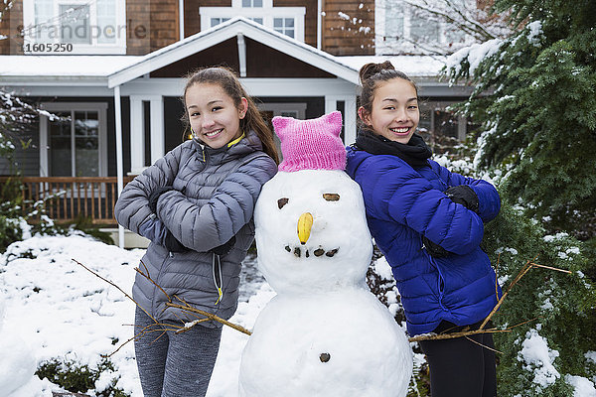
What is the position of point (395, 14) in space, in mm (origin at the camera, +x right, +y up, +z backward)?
(2311, 4352, -12336)

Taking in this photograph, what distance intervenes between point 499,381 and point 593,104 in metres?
1.68

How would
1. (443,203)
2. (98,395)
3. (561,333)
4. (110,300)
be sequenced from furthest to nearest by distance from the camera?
(110,300) → (98,395) → (561,333) → (443,203)

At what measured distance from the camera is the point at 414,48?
1073cm

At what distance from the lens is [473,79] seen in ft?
13.9

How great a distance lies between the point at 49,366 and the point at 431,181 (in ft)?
11.4

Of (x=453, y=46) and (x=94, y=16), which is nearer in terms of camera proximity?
(x=453, y=46)

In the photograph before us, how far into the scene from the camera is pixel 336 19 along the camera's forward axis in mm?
12469

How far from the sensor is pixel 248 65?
398 inches

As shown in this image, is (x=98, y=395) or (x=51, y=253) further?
(x=51, y=253)

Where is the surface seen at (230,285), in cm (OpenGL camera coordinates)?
(-27, -35, -209)

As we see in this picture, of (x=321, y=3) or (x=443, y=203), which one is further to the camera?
(x=321, y=3)

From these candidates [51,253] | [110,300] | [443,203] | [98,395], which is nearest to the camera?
[443,203]

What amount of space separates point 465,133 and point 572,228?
9.55 meters

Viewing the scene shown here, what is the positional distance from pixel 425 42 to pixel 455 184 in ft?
31.7

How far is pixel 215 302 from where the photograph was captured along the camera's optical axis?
2.03 meters

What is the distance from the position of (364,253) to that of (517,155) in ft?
8.37

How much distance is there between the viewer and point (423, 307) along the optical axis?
190cm

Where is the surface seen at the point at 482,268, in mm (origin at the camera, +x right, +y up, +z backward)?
(690, -262, -1957)

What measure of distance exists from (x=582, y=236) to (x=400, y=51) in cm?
760

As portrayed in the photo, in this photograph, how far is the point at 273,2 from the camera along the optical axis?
43.1 feet

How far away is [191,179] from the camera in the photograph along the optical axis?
6.84 ft

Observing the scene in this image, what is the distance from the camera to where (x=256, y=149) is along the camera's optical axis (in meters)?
2.08
